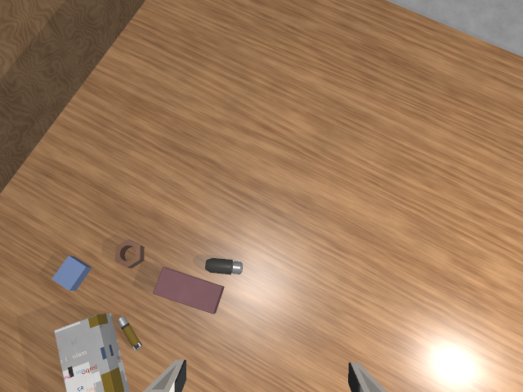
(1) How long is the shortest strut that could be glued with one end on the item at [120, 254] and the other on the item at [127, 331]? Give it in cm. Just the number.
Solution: 6
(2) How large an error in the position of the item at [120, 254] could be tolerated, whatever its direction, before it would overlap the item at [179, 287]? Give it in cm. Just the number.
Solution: 3
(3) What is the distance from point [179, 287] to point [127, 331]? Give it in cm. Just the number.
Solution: 8
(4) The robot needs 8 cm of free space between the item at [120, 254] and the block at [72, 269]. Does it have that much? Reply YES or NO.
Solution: NO
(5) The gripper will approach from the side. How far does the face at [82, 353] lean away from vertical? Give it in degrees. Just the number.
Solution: 90
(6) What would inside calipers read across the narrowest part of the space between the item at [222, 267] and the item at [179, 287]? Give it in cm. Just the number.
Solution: 1
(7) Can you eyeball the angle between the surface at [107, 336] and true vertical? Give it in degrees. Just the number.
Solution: 0
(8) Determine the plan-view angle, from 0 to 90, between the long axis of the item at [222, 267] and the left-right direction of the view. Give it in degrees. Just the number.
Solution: 6
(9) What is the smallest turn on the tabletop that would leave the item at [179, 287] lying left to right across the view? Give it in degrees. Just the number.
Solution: 17
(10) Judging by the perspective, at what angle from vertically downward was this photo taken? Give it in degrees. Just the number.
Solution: 15
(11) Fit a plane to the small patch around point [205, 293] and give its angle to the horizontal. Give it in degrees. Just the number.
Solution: 0
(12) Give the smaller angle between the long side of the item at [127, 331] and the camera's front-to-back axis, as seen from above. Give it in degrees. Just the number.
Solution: 34
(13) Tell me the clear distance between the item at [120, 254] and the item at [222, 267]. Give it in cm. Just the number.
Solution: 8
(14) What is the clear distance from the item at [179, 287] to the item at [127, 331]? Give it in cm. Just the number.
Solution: 5
